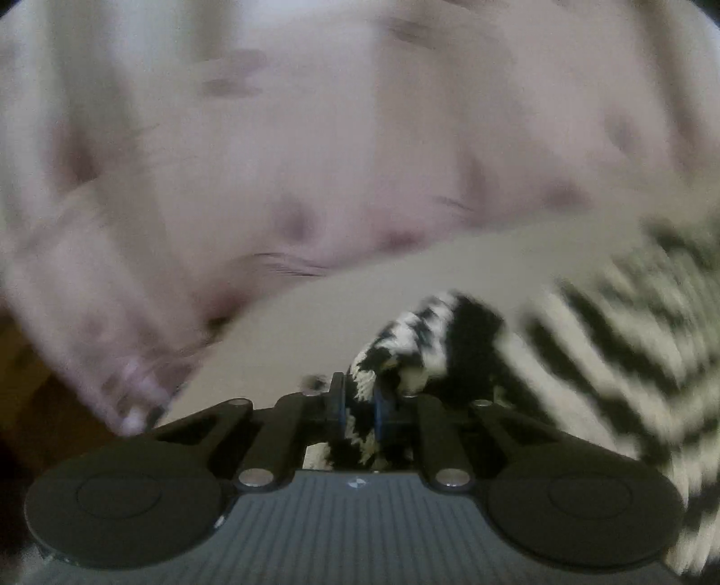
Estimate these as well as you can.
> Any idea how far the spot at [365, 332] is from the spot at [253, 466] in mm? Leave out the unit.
244
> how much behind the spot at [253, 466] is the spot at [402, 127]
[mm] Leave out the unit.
322
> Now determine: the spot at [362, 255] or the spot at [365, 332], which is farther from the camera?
spot at [362, 255]
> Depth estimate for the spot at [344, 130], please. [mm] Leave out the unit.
398
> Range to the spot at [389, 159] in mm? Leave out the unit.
410
